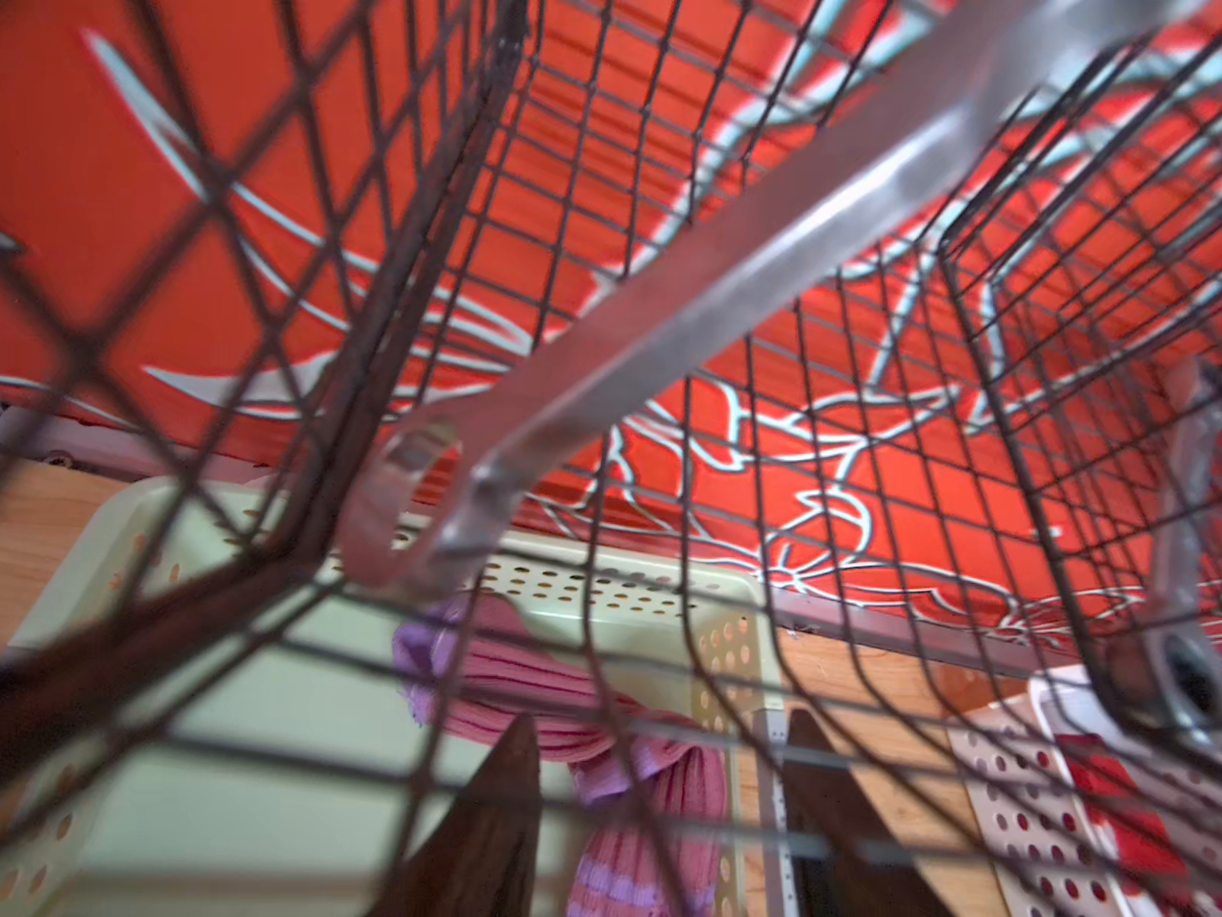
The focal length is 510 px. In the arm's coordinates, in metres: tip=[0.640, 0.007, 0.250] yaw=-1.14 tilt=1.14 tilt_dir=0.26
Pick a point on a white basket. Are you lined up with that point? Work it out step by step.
White basket: pixel (280, 832)
Where the gripper would land, going straight down: (504, 807)
Gap right in the image ≈ -0.095 m
Gap up in the image ≈ -0.011 m
Image right, in the arm's axes = (cos(yaw), sin(yaw)) = (cos(-1.14), sin(-1.14)) = (0.418, -0.909)
Image up, in the arm's axes = (-sin(yaw), cos(yaw)) = (0.909, 0.418)
Move = gap right · image right + gap up · image up = -0.095 · (0.418, -0.909) + (-0.011) · (0.909, 0.418) = (-0.050, 0.082) m
Goal = tip + move = (0.640, 0.007) + (-0.050, 0.082) = (0.590, 0.089) m
Distance to move = √((-0.050)² + 0.082²) = 0.096 m
Lined up (within 0.02 m)? 0.096 ≥ 0.02, so no
